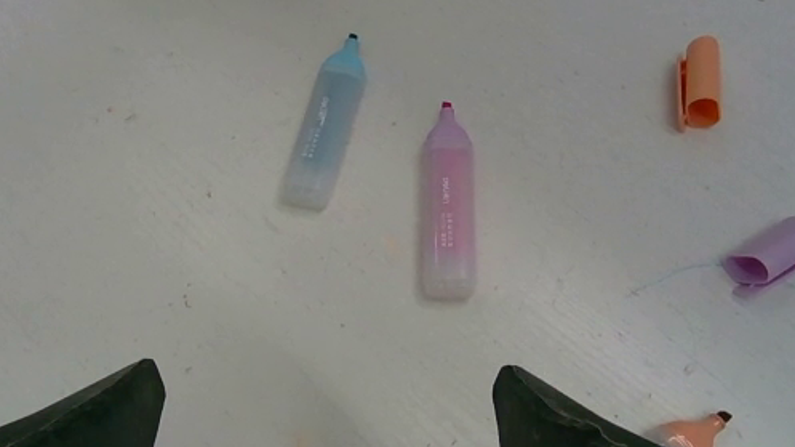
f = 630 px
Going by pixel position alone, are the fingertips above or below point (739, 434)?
The fingertips appear above point (739, 434) in the picture.
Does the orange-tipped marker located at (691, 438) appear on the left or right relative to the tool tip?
Right.
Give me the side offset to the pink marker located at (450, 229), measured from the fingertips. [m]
About 0.050m right.
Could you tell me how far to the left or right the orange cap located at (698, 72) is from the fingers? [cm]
Should be 17.1cm right.
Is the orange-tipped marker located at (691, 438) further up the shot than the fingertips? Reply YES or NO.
NO.
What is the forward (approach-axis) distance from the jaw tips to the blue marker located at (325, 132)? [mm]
About 181mm, forward only.
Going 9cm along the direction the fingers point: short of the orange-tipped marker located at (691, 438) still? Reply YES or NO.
NO.
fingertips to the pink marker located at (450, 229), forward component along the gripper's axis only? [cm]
12.8cm from the fingertips.
